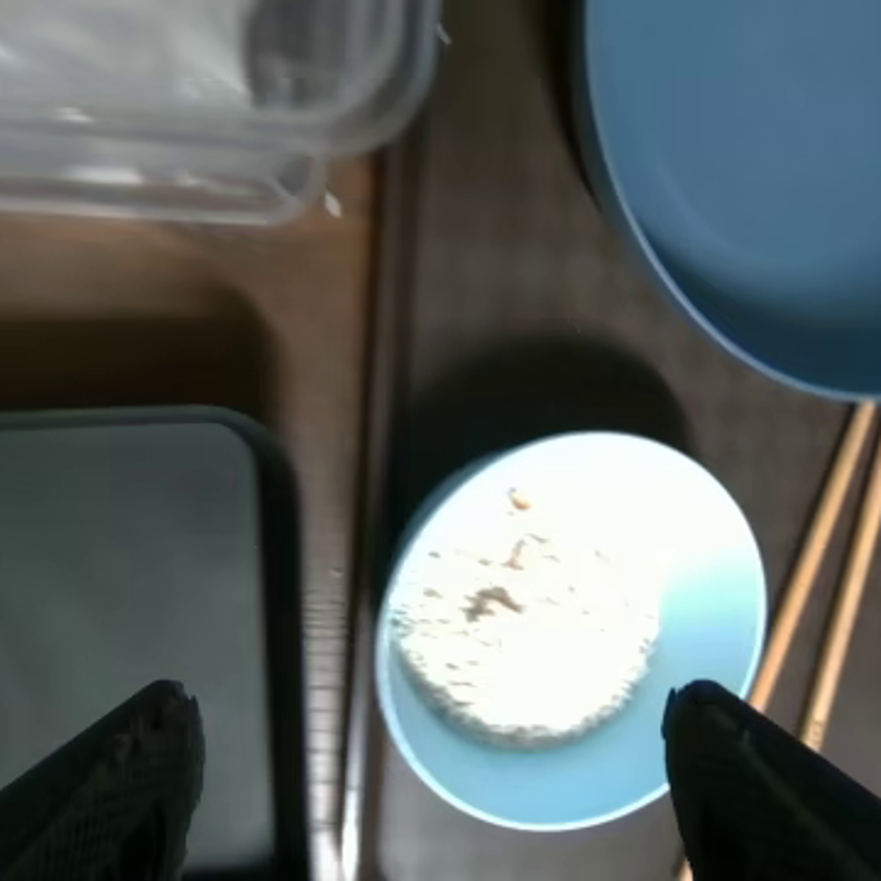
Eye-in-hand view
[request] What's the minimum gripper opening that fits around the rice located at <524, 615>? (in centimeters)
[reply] 8 centimeters.
